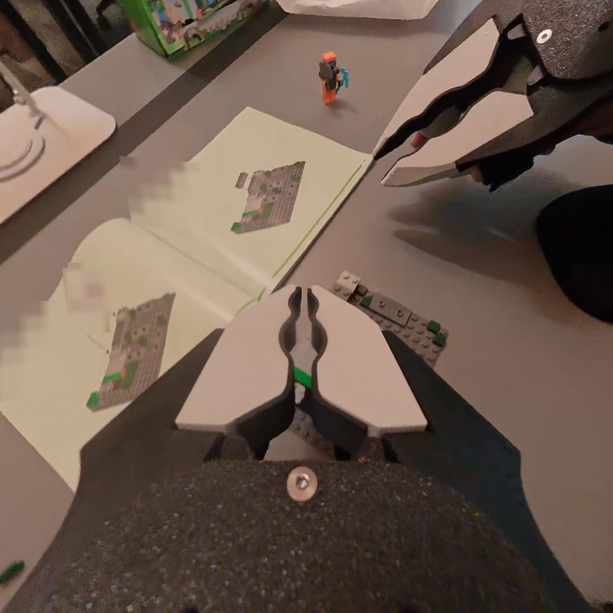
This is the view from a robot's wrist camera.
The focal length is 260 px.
Which one is more distant from the lens: the spot at pixel <407, 466> or the spot at pixel <363, 321>? -> The spot at pixel <363, 321>
Depth to the spot at pixel <158, 425>, please. (in mm) -> About 62 millimetres
Would you say the spot at pixel <51, 127> or the spot at pixel <327, 239> is farther from the camera? -> The spot at pixel <51, 127>
The spot at pixel <36, 235> vs the spot at pixel <341, 604>: how much deeper into the scene is the first (mm)? -> About 237 millimetres
So how far is the spot at pixel <36, 235> from the spot at pixel <363, 321> (mm)? -> About 363 millimetres
